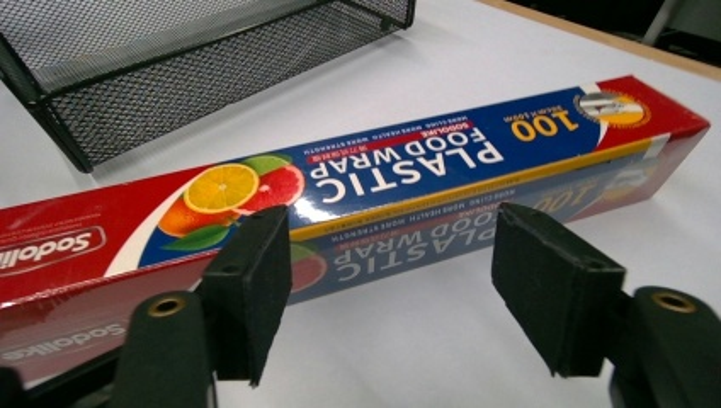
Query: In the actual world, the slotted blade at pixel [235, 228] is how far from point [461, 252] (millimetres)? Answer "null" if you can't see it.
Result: null
Query: Camera-to-point [466, 116] range (millimetres)?
Result: 188 millimetres
Query: I'd like the distance from the camera to point [378, 79]. (Unit: millimetres)
Result: 317 millimetres
